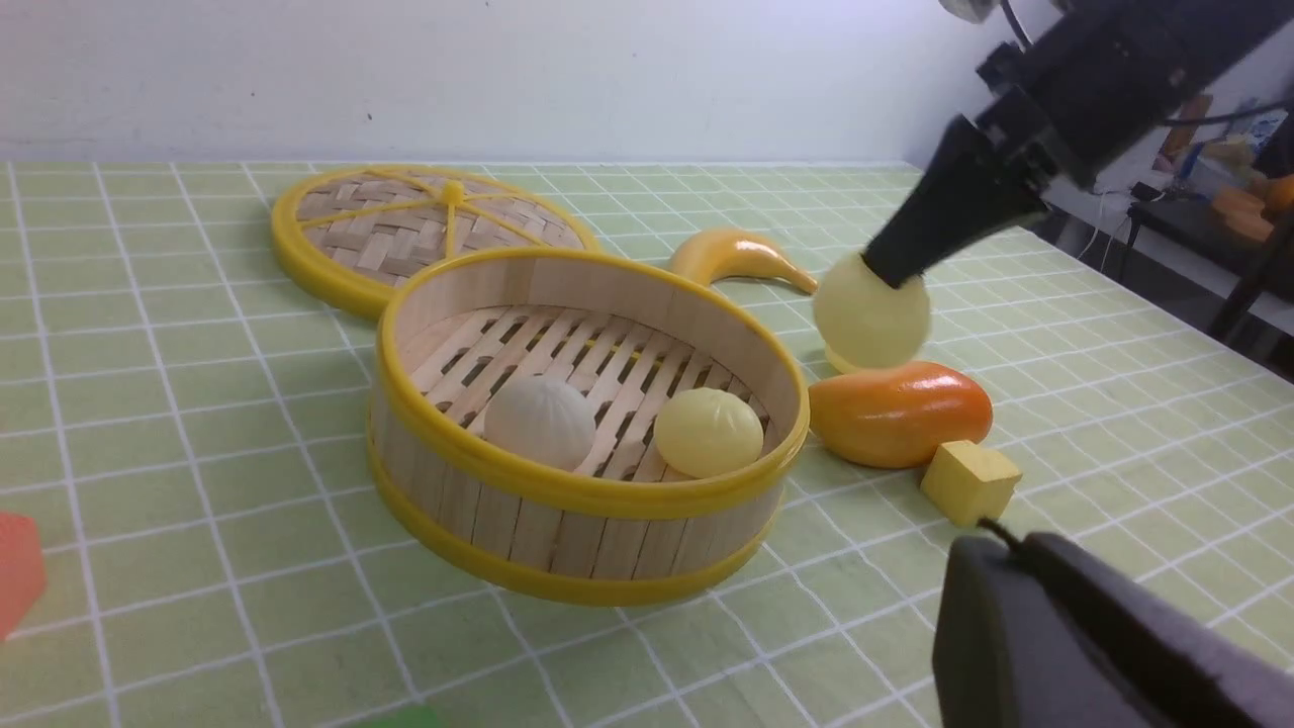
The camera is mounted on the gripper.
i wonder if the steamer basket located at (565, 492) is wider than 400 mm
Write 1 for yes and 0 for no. 0
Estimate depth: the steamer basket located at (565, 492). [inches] 14.6 in
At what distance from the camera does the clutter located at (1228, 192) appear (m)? 1.288 m
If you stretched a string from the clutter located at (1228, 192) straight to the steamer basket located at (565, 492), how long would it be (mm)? 1284 mm
